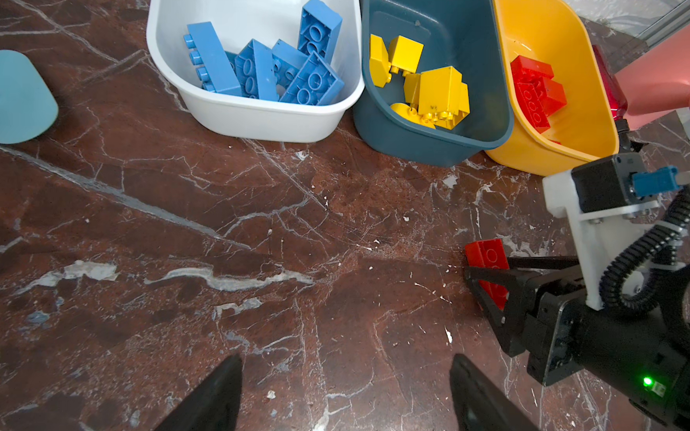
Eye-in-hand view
Range to the point at 415,328?
Approximately 24.2 cm
What's the distance from my viewpoint to the point at 508,339?
Approximately 20.7 cm
Find the real distance, not the image one, between the point at 581,195 and the point at 136,5.
Approximately 41.4 cm
The point at 229,37 — depth?
Approximately 27.7 cm
Could you check if the point at 313,366 is closer to the camera than 40 cm? (Y/N)
Y
Estimate the distance between the camera and the point at 136,5.
Approximately 26.1 cm
